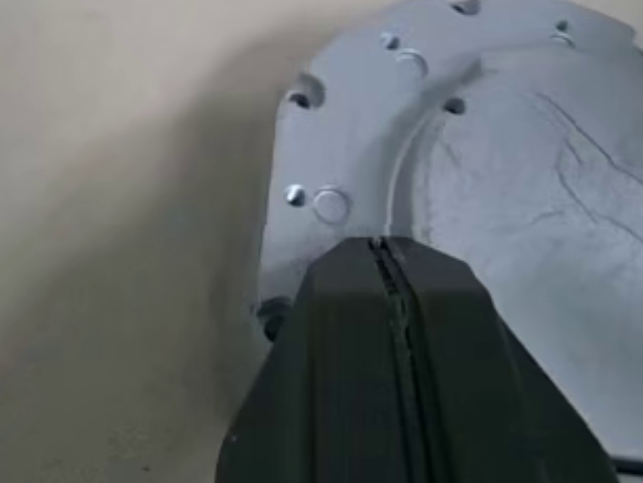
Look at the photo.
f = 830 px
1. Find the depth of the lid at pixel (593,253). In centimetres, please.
Close to 11.5 centimetres.
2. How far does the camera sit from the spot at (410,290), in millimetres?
Roughly 77 millimetres.
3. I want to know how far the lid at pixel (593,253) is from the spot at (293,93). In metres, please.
I'd say 0.047 metres.
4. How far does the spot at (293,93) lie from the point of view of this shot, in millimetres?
That's 117 millimetres.
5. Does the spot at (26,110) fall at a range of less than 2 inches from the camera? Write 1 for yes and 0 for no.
0
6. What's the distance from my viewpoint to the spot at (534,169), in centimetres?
11.8 centimetres from the camera.
